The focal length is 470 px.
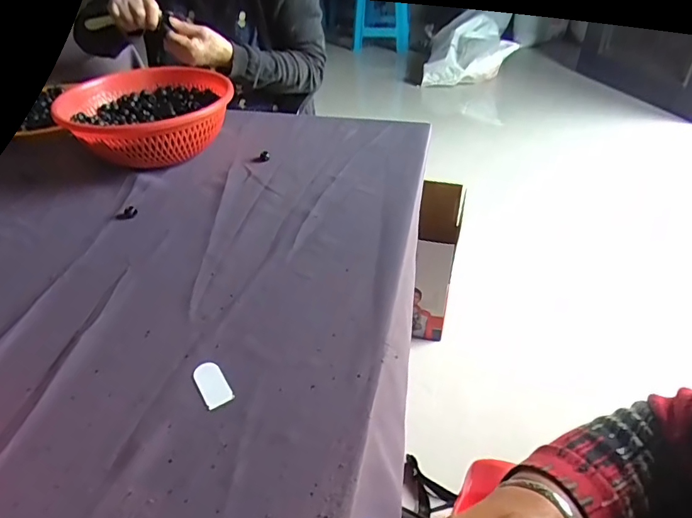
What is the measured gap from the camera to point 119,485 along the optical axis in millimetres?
350

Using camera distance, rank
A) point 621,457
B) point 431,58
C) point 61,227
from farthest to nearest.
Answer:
point 431,58
point 61,227
point 621,457

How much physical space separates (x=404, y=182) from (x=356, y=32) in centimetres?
144.0

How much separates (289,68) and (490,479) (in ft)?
2.422

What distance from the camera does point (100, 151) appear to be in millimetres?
643

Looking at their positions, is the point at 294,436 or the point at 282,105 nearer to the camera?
the point at 294,436

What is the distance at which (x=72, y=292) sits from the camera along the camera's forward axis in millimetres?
503

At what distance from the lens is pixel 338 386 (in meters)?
0.421

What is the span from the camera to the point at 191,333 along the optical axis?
458 mm

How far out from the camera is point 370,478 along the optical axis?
0.369 m

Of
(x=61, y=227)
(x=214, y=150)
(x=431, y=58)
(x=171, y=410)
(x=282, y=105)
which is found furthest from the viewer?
(x=431, y=58)

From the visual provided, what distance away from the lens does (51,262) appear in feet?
1.797

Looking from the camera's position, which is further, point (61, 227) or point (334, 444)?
point (61, 227)

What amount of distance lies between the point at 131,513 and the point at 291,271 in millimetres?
271

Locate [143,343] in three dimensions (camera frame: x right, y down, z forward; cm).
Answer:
(-19.4, 8.1, 45.3)

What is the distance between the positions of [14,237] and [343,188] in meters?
0.416

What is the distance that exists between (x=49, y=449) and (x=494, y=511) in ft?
1.082

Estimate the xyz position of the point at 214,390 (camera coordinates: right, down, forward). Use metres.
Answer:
(-0.115, 0.115, 0.413)

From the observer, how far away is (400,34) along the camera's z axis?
1.733 meters

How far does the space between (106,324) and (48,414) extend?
0.102m

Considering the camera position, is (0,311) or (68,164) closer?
(0,311)

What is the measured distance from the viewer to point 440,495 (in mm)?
862

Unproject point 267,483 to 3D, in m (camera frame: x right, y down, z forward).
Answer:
(-0.058, 0.168, 0.354)
